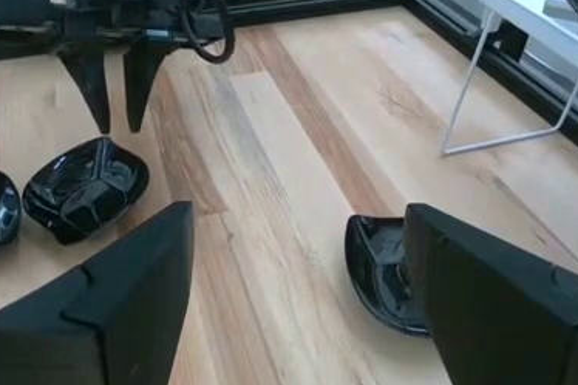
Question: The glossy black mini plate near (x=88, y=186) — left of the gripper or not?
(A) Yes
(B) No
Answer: (A) Yes

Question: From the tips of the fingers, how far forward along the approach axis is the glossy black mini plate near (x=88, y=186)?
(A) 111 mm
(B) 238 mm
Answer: (B) 238 mm

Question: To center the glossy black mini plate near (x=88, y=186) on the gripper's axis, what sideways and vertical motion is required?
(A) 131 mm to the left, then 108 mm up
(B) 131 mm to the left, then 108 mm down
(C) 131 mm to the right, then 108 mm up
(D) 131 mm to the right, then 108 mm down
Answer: (B) 131 mm to the left, then 108 mm down

